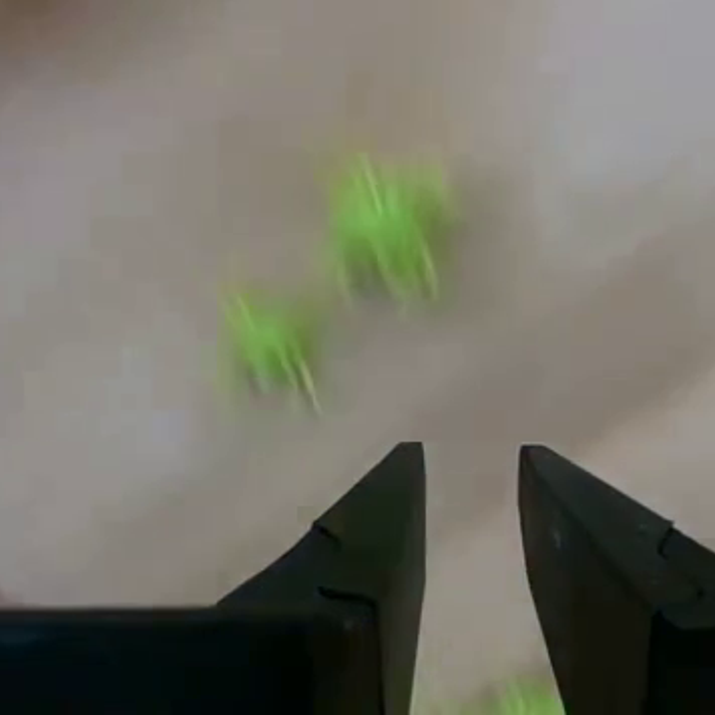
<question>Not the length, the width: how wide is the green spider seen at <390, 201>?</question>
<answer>24 mm or so.</answer>
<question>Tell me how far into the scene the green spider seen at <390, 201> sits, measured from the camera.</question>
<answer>141 mm.</answer>
